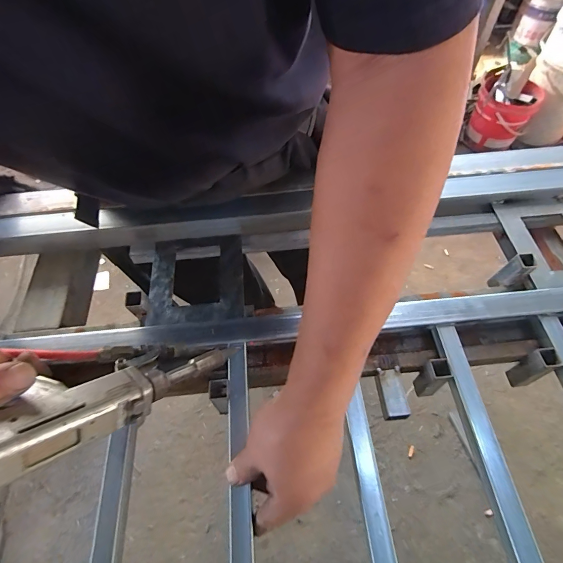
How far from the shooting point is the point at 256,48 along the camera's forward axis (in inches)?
8.21

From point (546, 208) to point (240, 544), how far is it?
566 millimetres

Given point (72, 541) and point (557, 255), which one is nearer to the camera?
point (557, 255)

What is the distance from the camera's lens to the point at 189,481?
102.2 centimetres

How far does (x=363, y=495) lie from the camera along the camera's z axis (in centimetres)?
31.9

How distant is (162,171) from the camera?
29.9cm

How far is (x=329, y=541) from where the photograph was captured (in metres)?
0.955

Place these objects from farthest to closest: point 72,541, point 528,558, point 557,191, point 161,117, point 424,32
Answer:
point 72,541 → point 557,191 → point 528,558 → point 161,117 → point 424,32

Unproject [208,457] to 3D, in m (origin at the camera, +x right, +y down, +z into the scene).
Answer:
(-0.222, 0.533, 1.056)

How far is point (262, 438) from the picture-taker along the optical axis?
0.272 meters

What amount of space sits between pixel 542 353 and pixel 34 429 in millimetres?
480

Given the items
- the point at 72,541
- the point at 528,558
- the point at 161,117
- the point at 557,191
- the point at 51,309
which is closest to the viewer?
the point at 161,117

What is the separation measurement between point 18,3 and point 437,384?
44.2cm

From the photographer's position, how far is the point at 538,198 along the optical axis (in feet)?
1.665

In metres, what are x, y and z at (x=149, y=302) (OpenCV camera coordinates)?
(-0.165, 0.026, 0.438)

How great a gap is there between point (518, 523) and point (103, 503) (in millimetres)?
369

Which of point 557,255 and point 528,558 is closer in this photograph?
point 528,558

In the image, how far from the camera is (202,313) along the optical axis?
42.7 centimetres

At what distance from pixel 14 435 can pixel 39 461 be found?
1.07 inches

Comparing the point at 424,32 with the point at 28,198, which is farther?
the point at 28,198

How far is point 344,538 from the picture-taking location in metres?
0.955

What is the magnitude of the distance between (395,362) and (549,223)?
320mm

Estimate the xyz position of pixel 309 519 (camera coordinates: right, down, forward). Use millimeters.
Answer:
(78, 665, 976)
